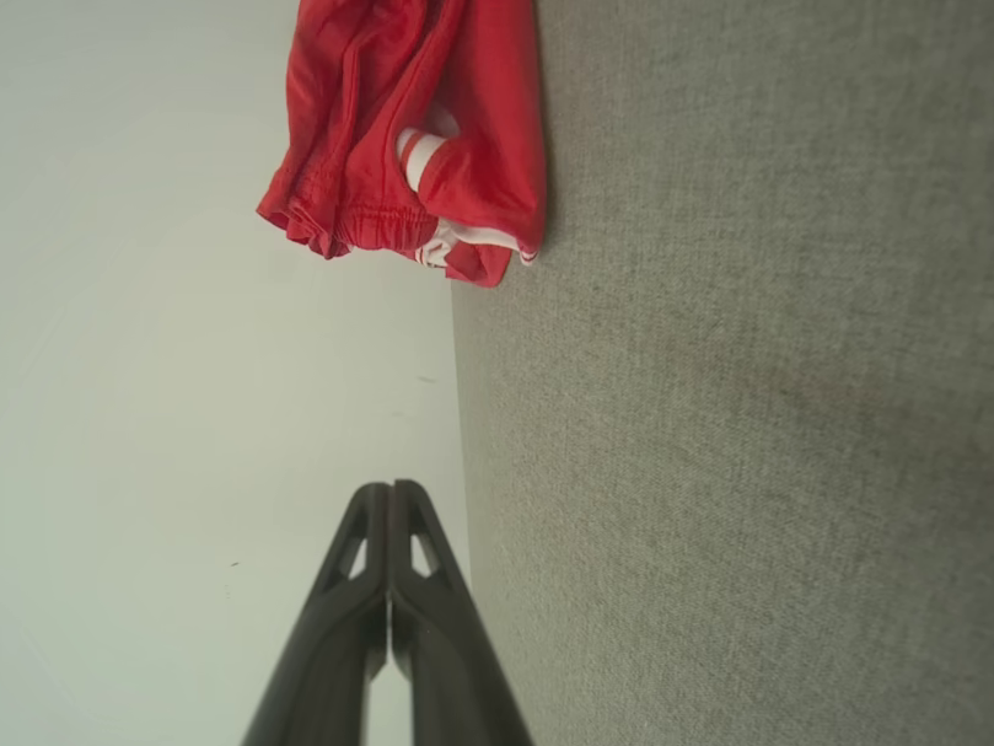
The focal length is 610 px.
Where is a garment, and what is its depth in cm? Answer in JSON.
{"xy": [412, 118], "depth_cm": 19.4}
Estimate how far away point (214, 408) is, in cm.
56.3
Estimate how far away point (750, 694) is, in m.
0.136
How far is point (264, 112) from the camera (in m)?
0.461
